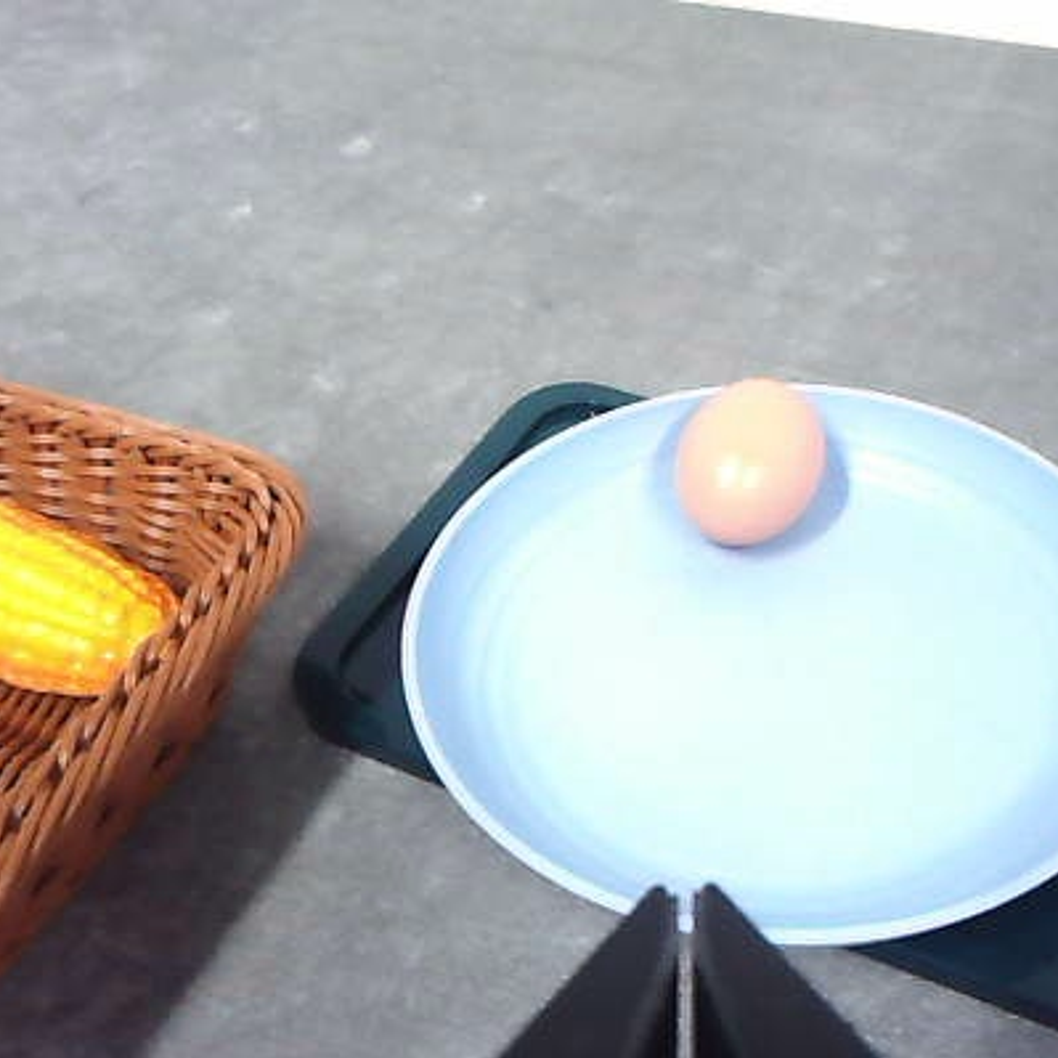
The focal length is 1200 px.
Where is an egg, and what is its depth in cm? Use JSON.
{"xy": [749, 462], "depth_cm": 34.2}
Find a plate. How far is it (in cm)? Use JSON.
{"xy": [865, 722], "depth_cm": 32.2}
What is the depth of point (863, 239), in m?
0.49
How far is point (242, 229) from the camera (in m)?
0.52
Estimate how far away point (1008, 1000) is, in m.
0.27
